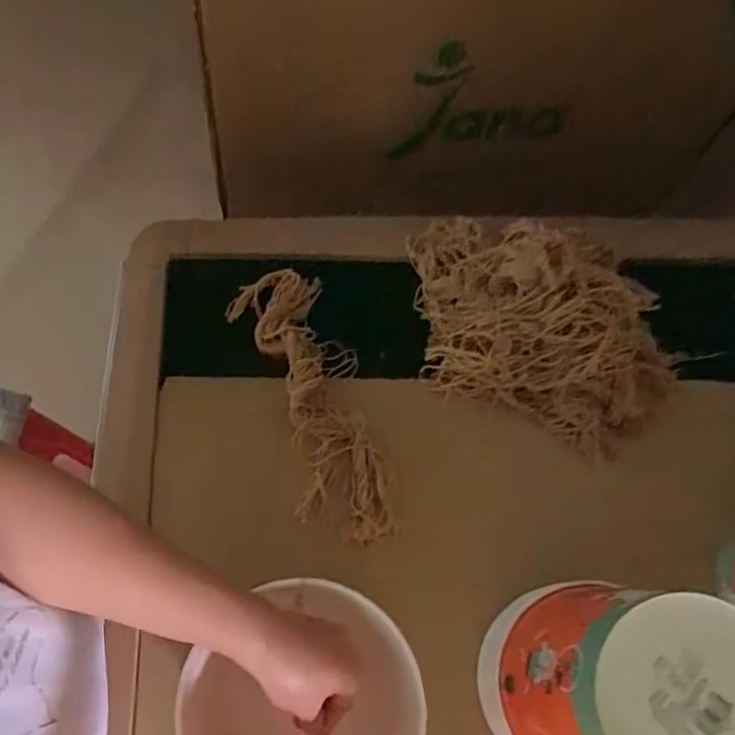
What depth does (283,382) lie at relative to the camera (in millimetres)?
596

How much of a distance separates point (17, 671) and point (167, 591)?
94 millimetres

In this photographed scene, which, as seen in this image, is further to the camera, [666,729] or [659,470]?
[659,470]

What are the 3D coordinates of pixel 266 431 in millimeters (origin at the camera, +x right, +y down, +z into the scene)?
(-96, 61, 578)

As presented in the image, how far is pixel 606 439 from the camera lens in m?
0.615

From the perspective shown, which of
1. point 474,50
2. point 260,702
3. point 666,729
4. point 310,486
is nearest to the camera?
point 666,729

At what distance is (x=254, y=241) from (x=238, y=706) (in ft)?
1.445

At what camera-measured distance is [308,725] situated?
42.2 cm

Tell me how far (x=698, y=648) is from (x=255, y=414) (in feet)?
1.255

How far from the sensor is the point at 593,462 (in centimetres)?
62.0

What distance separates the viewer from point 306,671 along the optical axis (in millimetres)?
382

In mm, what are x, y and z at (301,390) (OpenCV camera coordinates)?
(-64, 24, 592)

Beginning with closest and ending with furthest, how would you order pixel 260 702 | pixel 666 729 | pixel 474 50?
1. pixel 666 729
2. pixel 260 702
3. pixel 474 50

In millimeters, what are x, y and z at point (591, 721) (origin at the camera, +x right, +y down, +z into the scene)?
(137, 219, 381)

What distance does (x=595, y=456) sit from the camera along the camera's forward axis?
24.39 inches

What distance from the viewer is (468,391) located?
61.8 cm

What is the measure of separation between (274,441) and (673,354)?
1.370ft

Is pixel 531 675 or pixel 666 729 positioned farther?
pixel 531 675

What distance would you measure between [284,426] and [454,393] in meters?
0.166

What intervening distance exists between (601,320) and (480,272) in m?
0.117

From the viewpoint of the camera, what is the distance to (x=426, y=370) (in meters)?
0.628

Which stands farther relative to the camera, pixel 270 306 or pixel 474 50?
pixel 474 50

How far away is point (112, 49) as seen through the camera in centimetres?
101.7
